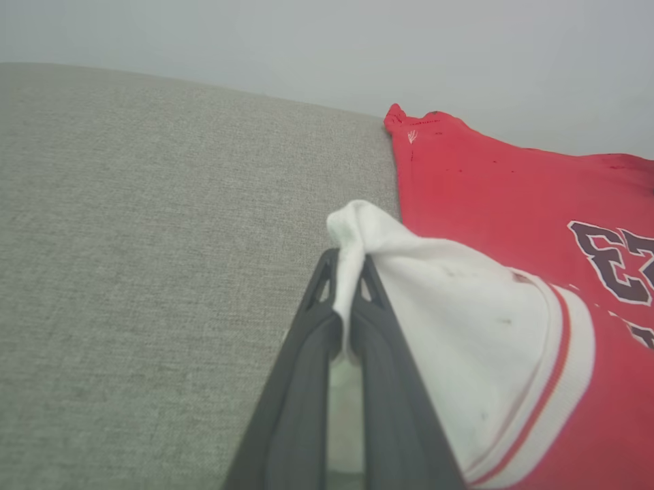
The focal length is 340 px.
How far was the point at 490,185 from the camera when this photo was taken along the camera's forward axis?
27.8cm

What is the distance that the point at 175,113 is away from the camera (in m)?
0.28

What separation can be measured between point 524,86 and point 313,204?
1.609ft

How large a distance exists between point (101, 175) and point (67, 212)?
3.4 centimetres

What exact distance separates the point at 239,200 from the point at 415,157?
160 millimetres

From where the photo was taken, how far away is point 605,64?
47.1 cm

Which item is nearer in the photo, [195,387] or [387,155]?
[195,387]

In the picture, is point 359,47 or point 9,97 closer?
point 9,97

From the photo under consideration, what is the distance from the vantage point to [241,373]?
0.14 metres

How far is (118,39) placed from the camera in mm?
471

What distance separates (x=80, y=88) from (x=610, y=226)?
47.3cm

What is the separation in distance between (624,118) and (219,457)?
0.76 metres

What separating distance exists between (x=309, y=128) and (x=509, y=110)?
0.41 m

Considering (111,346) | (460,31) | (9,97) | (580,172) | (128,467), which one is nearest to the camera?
(128,467)

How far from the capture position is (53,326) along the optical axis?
0.14 meters

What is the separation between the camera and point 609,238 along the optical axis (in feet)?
0.81

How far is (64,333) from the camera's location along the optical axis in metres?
0.14

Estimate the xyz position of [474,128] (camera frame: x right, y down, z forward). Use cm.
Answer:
(25.4, -20.3, 55.0)

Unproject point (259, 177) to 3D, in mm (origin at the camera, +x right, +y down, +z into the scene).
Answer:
(-45, -45, 228)

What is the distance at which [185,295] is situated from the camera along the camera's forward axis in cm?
15.7

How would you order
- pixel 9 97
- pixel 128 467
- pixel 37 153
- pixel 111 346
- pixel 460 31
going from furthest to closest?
pixel 460 31
pixel 9 97
pixel 37 153
pixel 111 346
pixel 128 467

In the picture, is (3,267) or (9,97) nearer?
(3,267)

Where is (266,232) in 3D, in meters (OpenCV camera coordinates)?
(-0.034, -0.007, 0.192)
